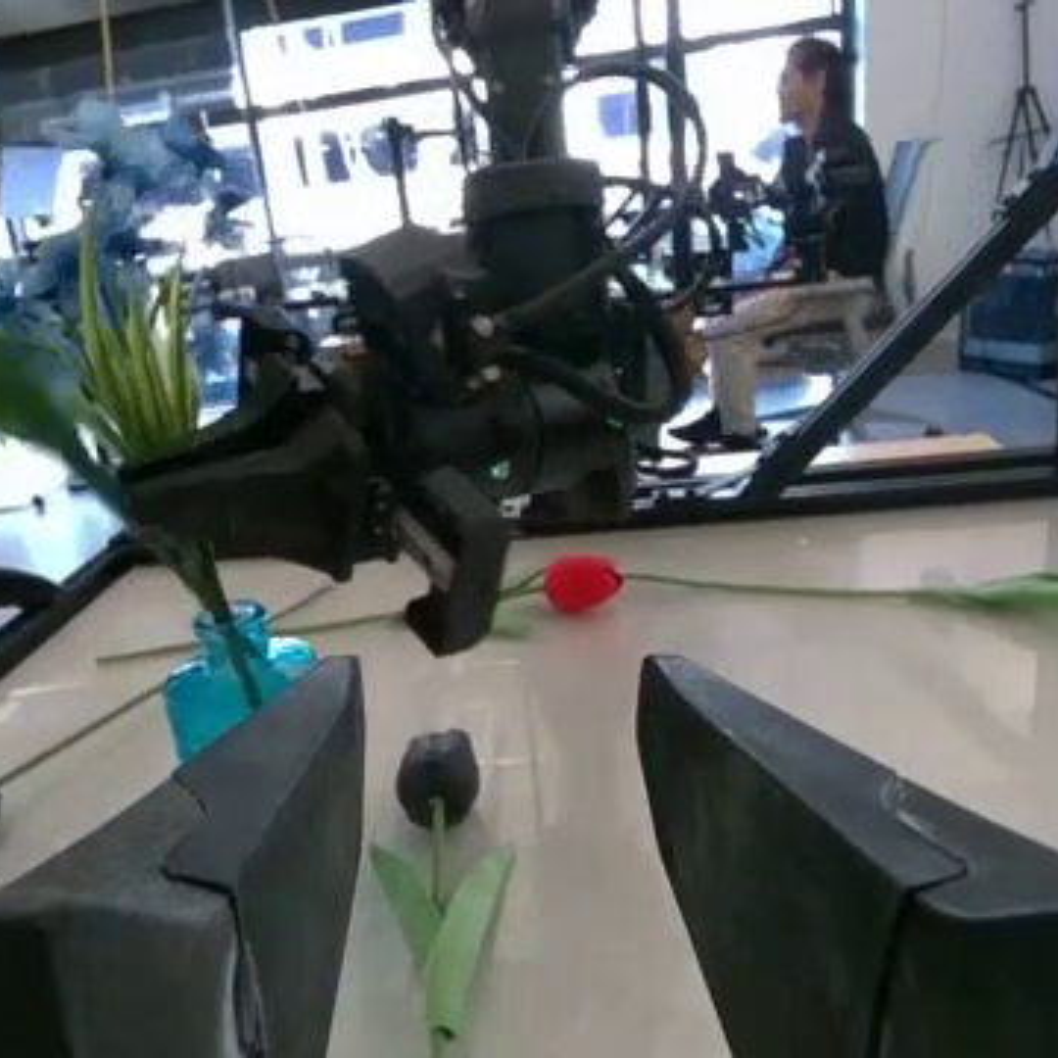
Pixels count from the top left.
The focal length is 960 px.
- Could you tell me whether the dark bud at column 439, row 777 would fit into a gap 2 inches wide?
- Yep.
- the depth at the dark bud at column 439, row 777, in inches? Spell it out.
- Sixteen inches.
